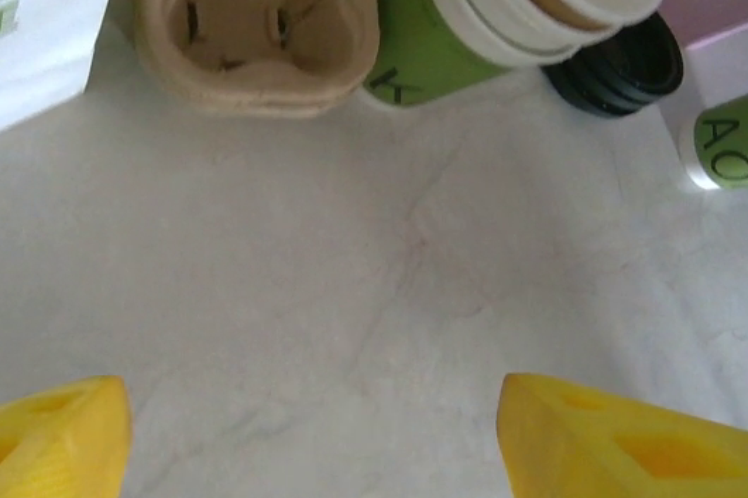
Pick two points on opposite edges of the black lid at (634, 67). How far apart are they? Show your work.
True size ≈ 8.8 cm
Opposite edges: (567, 101), (680, 45)
Size in pixels = √((680 − 567)² + (101 − 45)²) = 126 px
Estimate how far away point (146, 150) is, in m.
0.260
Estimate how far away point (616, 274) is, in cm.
38.4
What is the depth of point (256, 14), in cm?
27.5
